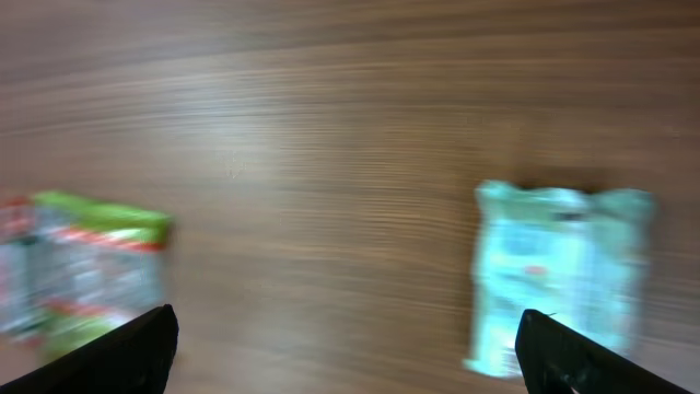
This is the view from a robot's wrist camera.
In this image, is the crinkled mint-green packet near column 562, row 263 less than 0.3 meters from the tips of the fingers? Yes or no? yes
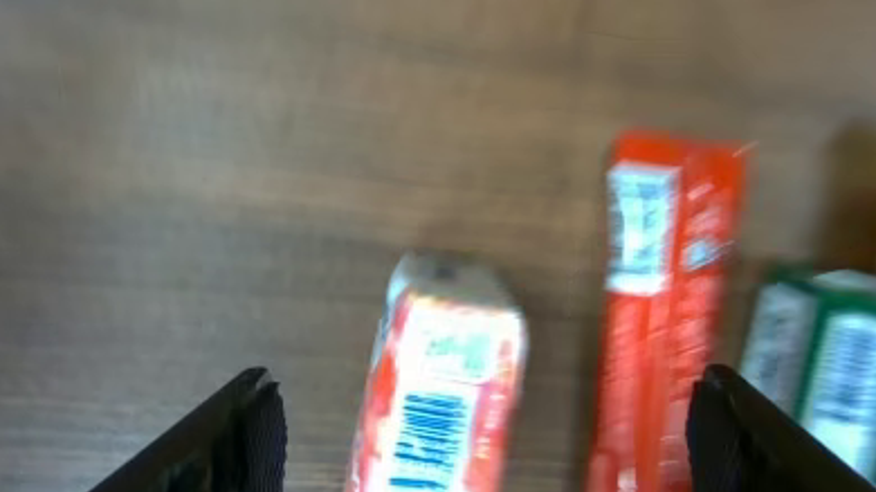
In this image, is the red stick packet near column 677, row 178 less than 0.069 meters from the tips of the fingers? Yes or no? no
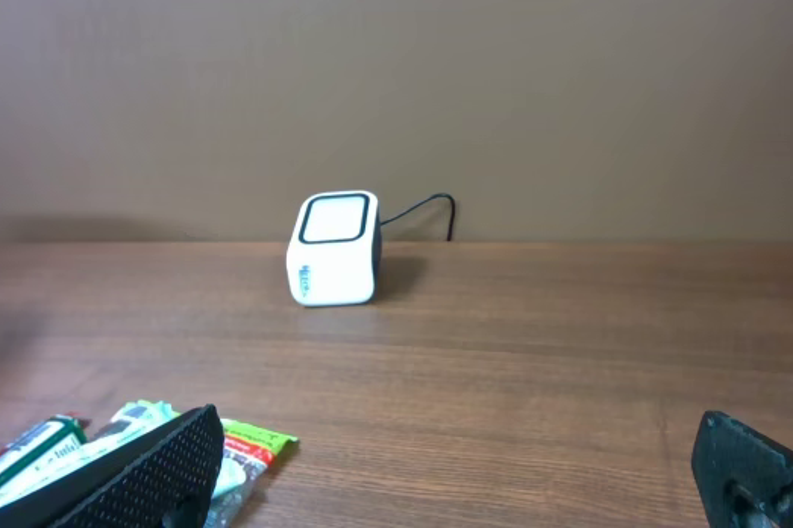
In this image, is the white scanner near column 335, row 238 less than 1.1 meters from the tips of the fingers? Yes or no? yes
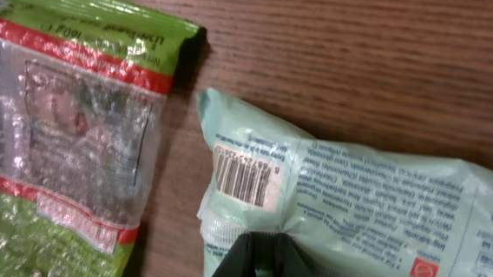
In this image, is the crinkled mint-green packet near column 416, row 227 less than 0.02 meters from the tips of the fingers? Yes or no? no
